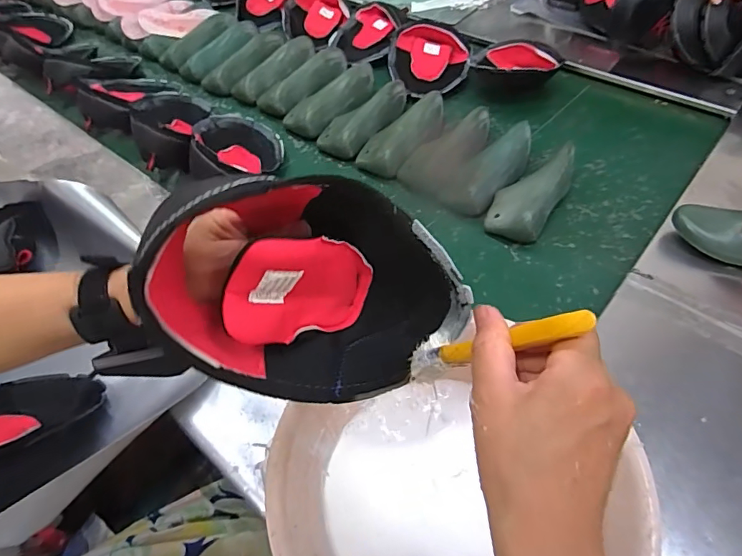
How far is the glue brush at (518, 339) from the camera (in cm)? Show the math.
Edge pixels: (410, 365), (596, 319)
Real span across the line of sight ≈ 11.5 cm
Span in pixels = √((596 − 410)² + (365 − 319)²) = 192 px
Focal length ≈ 480 px
Distance = focal length × real span ÷ span in pixels = 480 × 11.5 ÷ 192 = 28.8 cm
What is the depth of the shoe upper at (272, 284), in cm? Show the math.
Edge pixels: (131, 263), (472, 310)
Real span across the line of sight ≈ 23.4 cm
Span in pixels = √((472 − 131)² + (310 − 263)²) = 344 px
Distance = focal length × real span ÷ span in pixels = 480 × 23.4 ÷ 344 = 32.7 cm
